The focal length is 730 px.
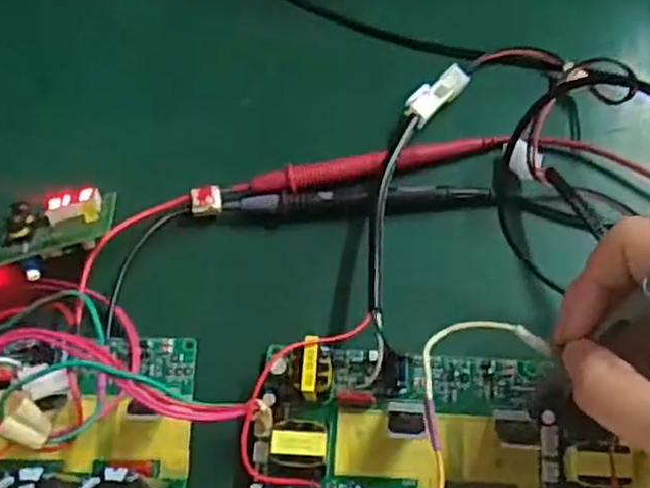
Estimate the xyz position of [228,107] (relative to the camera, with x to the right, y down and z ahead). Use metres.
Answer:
(-0.064, -0.090, 0.487)

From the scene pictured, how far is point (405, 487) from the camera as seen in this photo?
0.310m

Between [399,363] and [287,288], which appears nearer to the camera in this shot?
[399,363]

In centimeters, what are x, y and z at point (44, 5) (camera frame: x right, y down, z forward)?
(-16.7, -14.2, 44.5)

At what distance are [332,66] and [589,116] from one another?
182 millimetres

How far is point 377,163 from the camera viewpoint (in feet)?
1.176

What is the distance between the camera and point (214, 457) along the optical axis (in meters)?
0.319

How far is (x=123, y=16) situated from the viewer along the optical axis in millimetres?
463

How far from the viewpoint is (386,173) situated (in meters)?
0.349

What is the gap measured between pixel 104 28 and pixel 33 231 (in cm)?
17.9

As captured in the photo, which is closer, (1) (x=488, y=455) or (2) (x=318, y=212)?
(1) (x=488, y=455)

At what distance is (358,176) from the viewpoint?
35.8 cm

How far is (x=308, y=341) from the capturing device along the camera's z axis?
301mm

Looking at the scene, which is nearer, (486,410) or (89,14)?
(486,410)

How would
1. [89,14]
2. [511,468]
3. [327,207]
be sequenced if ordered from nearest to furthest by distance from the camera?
[511,468] < [327,207] < [89,14]

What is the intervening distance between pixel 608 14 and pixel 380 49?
0.141 m

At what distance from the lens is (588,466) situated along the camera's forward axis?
29.4 centimetres

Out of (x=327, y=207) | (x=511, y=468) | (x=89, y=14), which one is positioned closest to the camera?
(x=511, y=468)

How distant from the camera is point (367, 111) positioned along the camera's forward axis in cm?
48.8

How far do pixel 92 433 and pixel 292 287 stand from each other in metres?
0.122

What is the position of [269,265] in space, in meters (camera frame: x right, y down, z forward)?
(-0.029, 0.011, 0.381)

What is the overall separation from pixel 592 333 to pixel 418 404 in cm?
8.7

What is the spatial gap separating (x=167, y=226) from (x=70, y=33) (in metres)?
0.169
